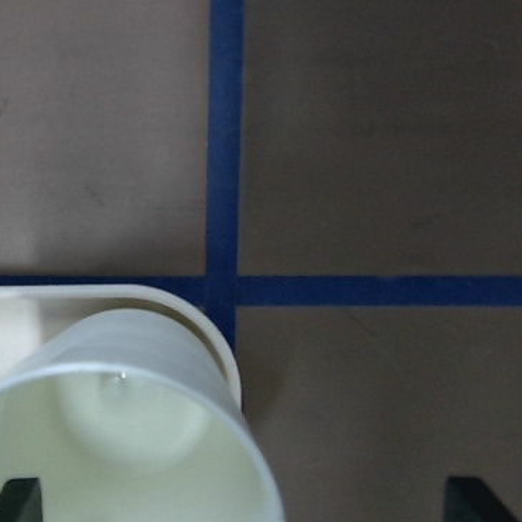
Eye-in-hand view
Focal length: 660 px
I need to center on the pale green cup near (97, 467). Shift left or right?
Left
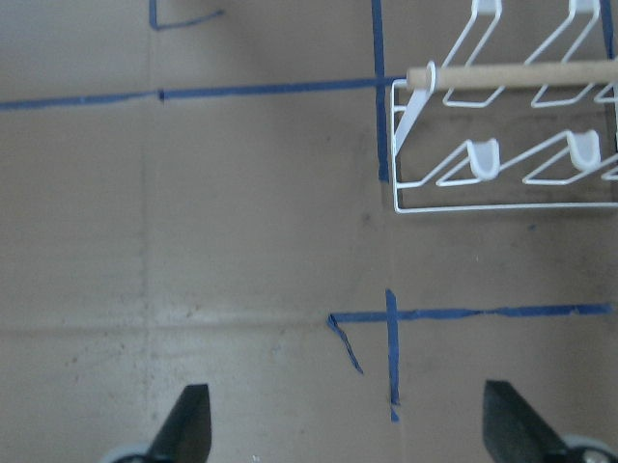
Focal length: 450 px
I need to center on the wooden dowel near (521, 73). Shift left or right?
Right
